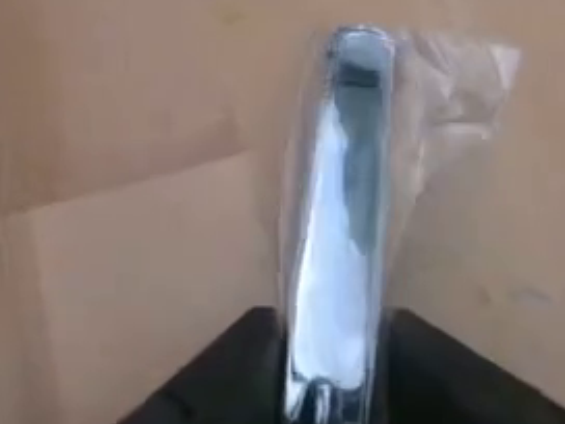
From this vantage point, how far off is point (325, 13)? Use cm.
about 12.0 cm
quick q: point (341, 192) under 20 cm from the cam?
yes
If I drew a straight line from point (50, 275) to point (329, 262), how long would it be? Use cm.
about 4.6 cm
How far does the camera sit from point (187, 408)? Use cm.
about 7.0 cm
What is the distance between the camera and point (329, 262)? Use cm.
about 10.5 cm
So how far away from us is point (287, 190) in this picture? Use cm.
about 11.3 cm
How far does the camera sit from point (92, 198)? Use cm.
about 11.4 cm
